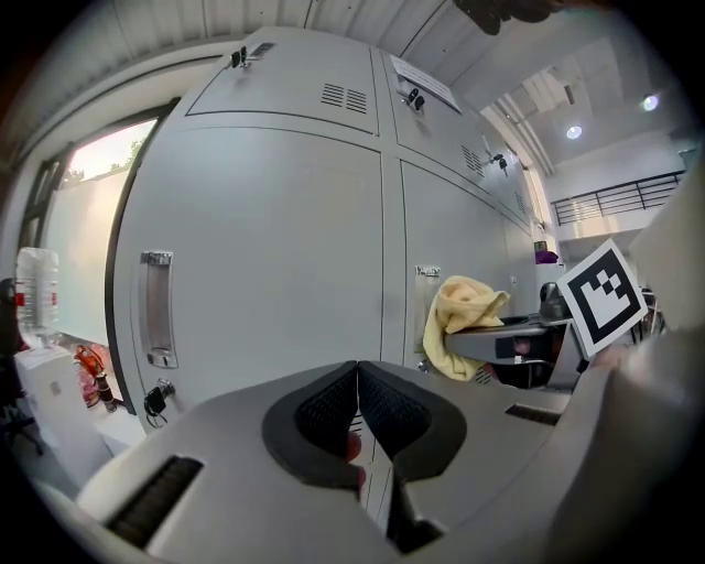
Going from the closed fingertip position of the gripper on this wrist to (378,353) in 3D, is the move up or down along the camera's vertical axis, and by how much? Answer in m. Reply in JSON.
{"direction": "down", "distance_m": 0.023}

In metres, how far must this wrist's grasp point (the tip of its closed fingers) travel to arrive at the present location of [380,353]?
0.07

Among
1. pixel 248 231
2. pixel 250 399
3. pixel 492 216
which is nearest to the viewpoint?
pixel 250 399

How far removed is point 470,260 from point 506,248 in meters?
0.17

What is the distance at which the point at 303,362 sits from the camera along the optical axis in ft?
0.47

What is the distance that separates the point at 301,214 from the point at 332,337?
12.1cm

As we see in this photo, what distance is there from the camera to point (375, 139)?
0.18 meters

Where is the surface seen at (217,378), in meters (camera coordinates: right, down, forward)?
(-0.124, 0.088, 0.113)

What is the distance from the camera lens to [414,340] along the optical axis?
0.19 meters

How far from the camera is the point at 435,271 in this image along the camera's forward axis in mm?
203

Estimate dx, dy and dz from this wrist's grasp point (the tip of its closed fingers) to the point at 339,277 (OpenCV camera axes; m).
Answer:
(-0.022, -0.058, 0.048)

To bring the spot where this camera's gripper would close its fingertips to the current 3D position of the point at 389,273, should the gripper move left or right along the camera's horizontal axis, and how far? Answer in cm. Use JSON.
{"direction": "right", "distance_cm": 3.0}

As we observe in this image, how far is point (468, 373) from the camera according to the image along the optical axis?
0.486ft

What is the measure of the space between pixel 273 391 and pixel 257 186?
166 millimetres

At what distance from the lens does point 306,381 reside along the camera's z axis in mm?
79

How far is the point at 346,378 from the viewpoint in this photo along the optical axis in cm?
9.0

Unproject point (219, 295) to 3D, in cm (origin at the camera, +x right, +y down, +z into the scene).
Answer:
(-11.5, 1.2, 12.0)

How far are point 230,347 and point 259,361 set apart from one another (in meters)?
0.03

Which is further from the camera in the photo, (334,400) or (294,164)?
(294,164)

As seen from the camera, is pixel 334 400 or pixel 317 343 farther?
pixel 317 343

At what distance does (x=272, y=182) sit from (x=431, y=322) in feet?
0.73

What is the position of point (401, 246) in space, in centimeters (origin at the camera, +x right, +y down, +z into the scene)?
(5.4, -4.1, 18.5)

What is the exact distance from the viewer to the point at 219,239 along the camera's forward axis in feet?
0.40

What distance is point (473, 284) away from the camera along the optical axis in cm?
16.9

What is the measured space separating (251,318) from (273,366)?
1.87 inches

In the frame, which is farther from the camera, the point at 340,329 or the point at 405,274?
the point at 405,274

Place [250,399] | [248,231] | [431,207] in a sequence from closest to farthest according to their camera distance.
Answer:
[250,399], [248,231], [431,207]
